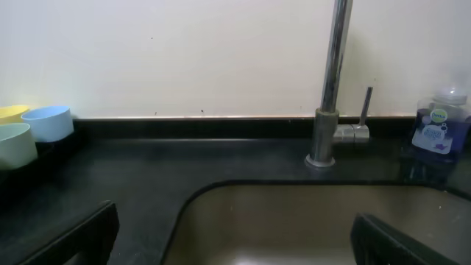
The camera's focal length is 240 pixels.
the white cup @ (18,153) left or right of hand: left
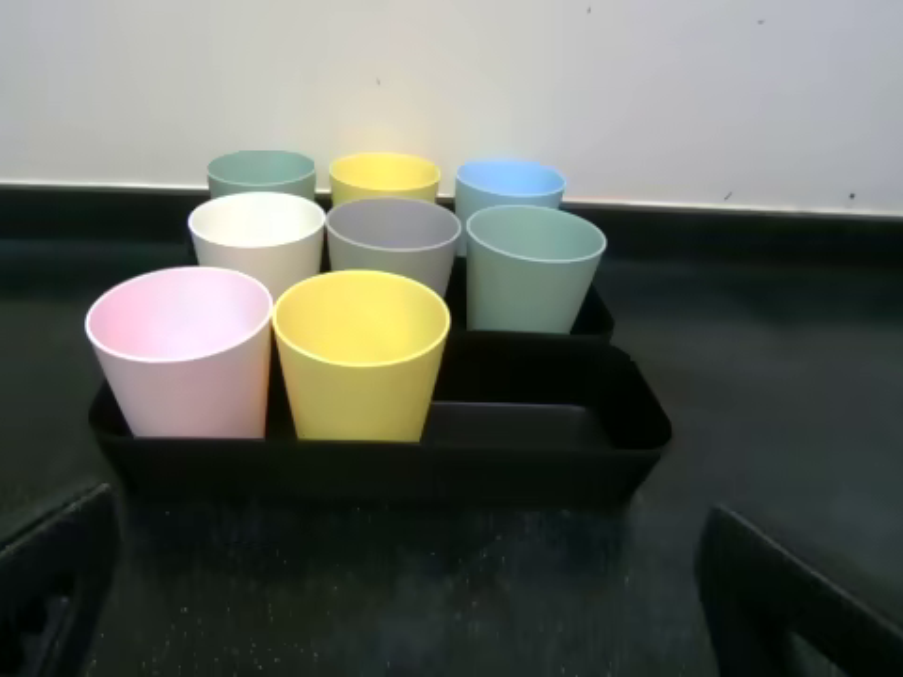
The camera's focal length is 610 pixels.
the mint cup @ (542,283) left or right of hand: right
